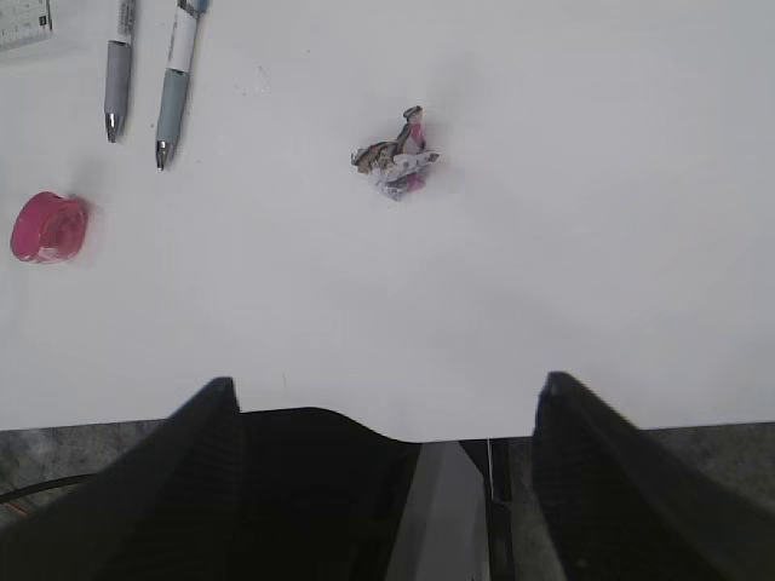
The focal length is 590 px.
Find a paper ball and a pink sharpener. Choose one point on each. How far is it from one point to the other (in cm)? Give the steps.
Paper ball: pixel (395, 155), depth ≈ 27.2 cm
Pink sharpener: pixel (49, 225), depth ≈ 33.3 cm
Offset in the image plane ≈ 19.4 cm
Depth offset = 33.3 - 27.2 = 6.1 cm
Total distance = √(offset in the image plane² + depth offset²) = √(19.4² + 6.1²) = 20.3 cm
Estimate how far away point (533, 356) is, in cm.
32.0
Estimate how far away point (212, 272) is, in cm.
34.9
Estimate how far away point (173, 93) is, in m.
0.334
